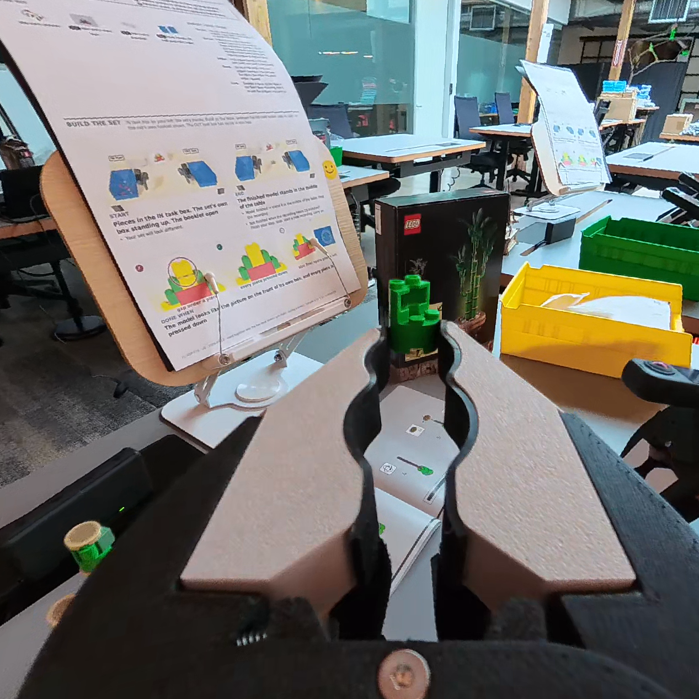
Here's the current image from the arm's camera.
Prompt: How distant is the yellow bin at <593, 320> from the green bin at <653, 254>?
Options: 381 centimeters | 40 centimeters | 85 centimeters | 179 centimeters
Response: 40 centimeters

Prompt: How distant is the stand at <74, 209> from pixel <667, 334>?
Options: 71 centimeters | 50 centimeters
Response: 71 centimeters

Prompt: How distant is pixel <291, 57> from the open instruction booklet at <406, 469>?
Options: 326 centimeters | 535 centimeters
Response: 535 centimeters

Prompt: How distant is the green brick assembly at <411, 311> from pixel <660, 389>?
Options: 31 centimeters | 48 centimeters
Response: 31 centimeters

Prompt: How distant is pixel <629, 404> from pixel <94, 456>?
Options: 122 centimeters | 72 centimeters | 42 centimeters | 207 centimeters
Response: 72 centimeters

